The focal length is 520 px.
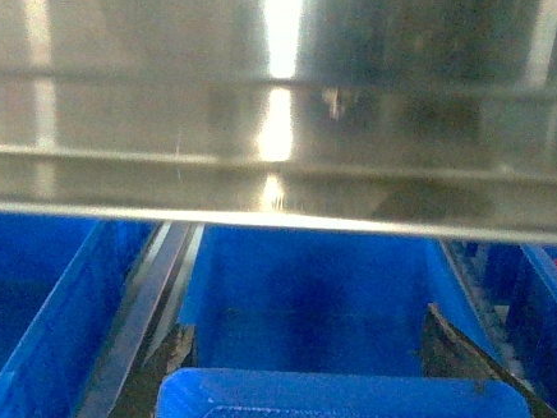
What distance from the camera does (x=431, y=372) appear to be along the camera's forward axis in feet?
0.246

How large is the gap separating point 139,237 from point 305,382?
35.94 inches

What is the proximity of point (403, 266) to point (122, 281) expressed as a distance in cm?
43.7

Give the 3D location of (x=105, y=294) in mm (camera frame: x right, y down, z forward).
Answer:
(-247, 123, 722)

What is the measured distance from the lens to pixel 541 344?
67.0 centimetres

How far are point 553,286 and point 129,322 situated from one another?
56.4cm

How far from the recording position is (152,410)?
62 mm

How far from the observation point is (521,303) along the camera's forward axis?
0.734 m

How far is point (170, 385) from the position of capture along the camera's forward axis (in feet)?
0.210

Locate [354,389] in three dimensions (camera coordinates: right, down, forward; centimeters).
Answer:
(1.0, 2.3, 6.5)

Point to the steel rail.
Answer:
(249,182)

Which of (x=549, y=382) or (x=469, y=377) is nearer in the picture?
(x=469, y=377)

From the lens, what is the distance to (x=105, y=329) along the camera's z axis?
72.3 centimetres

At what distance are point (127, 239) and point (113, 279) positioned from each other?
0.443ft

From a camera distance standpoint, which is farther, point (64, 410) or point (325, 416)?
point (64, 410)

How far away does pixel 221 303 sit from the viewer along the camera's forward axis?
766 mm

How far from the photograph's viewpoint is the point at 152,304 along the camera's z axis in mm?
772
